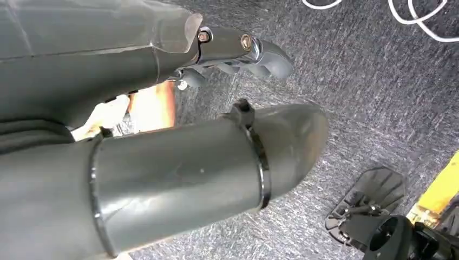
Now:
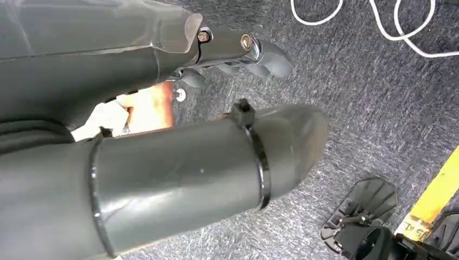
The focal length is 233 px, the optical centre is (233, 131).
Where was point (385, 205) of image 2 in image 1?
[392, 195]
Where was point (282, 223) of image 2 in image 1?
[286, 214]
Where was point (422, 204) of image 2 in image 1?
[430, 194]
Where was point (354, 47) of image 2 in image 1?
[364, 32]
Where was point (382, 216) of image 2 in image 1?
[389, 206]
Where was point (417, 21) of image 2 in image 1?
[432, 3]
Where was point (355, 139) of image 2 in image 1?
[362, 128]
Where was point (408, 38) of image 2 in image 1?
[422, 21]
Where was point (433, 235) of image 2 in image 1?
[441, 225]
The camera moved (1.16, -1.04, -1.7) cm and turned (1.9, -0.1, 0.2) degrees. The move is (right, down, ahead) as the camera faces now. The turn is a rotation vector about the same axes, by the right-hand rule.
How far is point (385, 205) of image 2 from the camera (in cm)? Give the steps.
Match in image 1: (392, 195)
Lens distortion: small
Without the rotation = (392, 195) rotated by (-1.9, 0.1, -0.2) degrees = (394, 203)
Parallax in x = 394 - 385 = 9 px, too small to triangulate
Depth: about 57.9 cm
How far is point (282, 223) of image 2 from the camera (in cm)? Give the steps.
Match in image 1: (286, 214)
Lens distortion: small
Without the rotation = (286, 214) rotated by (-1.9, 0.1, -0.2) degrees = (287, 223)
Parallax in x = 287 - 282 = 5 px, too small to triangulate
Depth: about 75.8 cm
